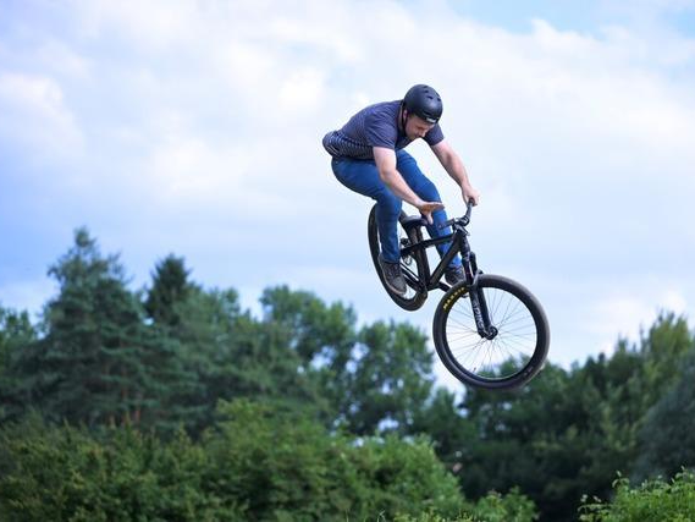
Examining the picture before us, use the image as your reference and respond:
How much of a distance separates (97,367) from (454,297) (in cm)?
4537

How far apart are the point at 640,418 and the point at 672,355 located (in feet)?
14.7

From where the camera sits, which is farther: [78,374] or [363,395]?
[363,395]

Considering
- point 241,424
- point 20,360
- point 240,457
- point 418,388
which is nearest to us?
point 240,457

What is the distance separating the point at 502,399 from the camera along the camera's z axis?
62078mm

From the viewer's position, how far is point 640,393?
5547 centimetres

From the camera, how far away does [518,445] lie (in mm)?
57986

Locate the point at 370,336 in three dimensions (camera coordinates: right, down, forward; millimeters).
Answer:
(1319, 4304, 69391)

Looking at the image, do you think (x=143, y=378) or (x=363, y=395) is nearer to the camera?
(x=143, y=378)

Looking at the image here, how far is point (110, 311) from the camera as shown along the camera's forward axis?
55.6 metres

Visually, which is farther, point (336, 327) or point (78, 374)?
point (336, 327)

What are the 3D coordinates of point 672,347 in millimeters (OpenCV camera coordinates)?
(15231, 4066, 57366)

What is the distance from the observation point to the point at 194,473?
31.9 metres

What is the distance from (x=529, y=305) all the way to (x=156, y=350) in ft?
157

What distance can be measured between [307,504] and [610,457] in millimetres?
25327

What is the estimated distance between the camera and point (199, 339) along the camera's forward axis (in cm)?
6118

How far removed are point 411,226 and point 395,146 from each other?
0.91m

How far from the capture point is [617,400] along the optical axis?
55.5 meters

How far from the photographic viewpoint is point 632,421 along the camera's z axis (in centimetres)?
5516

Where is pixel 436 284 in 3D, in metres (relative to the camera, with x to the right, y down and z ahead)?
(0.84, 0.22, 11.52)

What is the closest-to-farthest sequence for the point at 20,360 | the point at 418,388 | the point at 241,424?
the point at 241,424 < the point at 20,360 < the point at 418,388

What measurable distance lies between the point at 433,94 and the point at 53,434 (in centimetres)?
2834

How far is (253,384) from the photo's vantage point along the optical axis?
2367 inches
